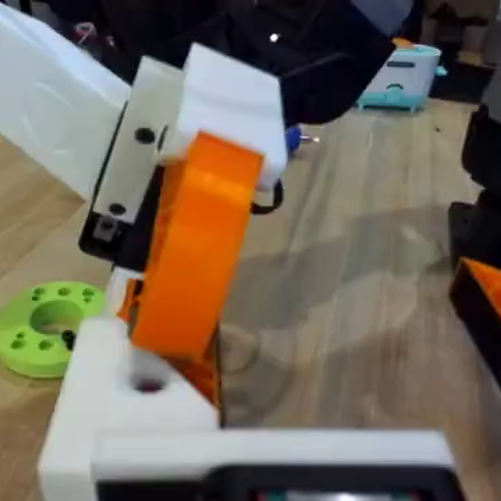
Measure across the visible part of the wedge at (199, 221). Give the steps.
True span ≈ 5.8 cm
Edge pixels: (174, 365), (215, 136)
Apparent span = √((215 - 174)² + (365 - 136)²) = 233 px
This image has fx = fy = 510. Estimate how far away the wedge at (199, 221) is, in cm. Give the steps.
Depth = focal length × true span / apparent span = 510 × 5.8 / 233 = 12.7 cm
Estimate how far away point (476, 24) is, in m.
1.948
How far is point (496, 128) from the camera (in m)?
0.417
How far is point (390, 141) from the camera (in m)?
0.727
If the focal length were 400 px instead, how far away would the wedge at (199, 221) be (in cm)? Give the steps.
Depth = focal length × true span / apparent span = 400 × 5.8 / 233 = 10.0 cm
